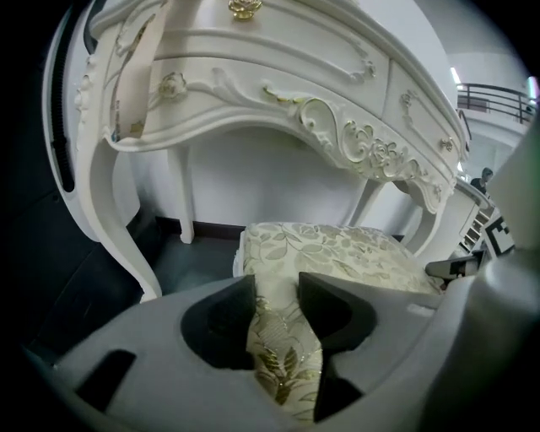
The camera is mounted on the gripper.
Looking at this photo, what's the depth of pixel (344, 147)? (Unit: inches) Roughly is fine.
Roughly 5 inches.
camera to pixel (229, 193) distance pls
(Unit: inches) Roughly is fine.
Roughly 23 inches.
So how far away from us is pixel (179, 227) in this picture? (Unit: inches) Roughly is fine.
Roughly 24 inches.
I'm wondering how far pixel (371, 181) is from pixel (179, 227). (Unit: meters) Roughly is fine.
Roughly 1.06 meters.
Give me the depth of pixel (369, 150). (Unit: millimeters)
Roughly 134 millimeters.
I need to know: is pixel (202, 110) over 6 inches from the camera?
Nope.
